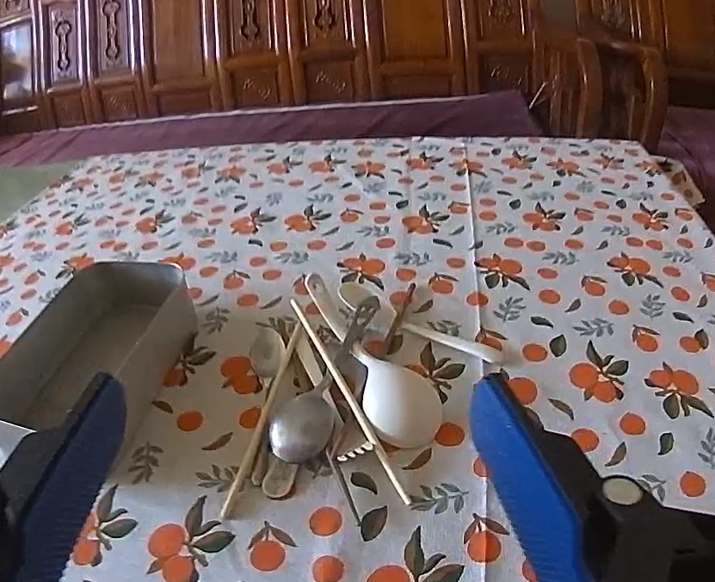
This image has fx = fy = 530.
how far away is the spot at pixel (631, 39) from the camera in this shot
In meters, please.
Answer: I'd estimate 1.201 m.
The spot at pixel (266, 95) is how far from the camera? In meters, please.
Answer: Looks like 1.442 m.
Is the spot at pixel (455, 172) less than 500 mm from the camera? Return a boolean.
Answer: false
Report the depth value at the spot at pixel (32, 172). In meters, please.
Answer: The depth is 0.889 m.
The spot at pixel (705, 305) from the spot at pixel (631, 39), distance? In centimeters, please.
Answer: Somewhere around 112.0 cm.
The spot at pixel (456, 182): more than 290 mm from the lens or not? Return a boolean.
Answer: true
